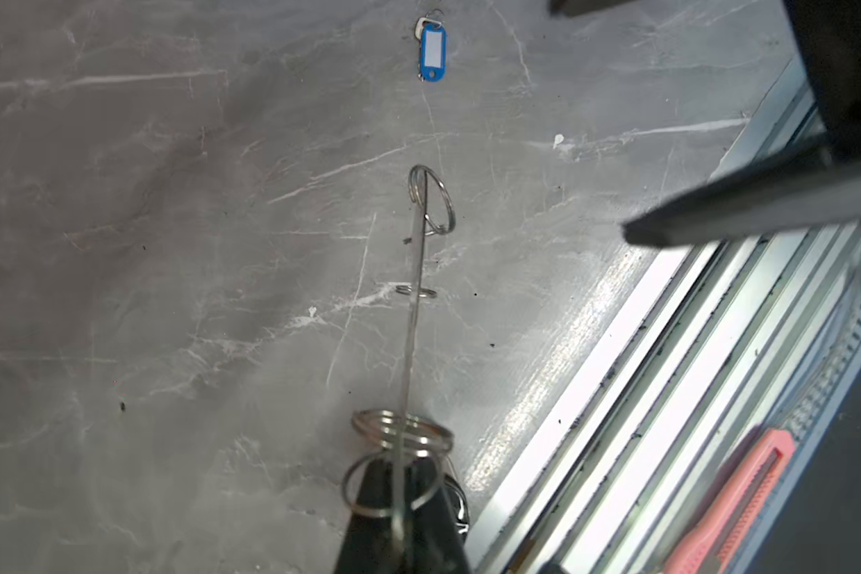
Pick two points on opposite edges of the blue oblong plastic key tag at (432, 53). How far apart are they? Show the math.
Physical size ≈ 4.9 cm
Endpoints: (432, 22), (432, 81)
Size in pixels = 81 - 22 = 59 px
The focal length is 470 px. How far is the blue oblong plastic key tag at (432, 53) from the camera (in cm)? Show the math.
Distance from the camera = focal length · physical size / size in pixels = 470 · 4.9 / 59 = 39.0 cm
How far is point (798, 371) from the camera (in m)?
0.388
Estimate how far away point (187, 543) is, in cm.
35.5
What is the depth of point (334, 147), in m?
0.397
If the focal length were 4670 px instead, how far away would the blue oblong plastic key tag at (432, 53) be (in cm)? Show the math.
Distance from the camera = focal length · physical size / size in pixels = 4670 · 4.9 / 59 = 387.8 cm
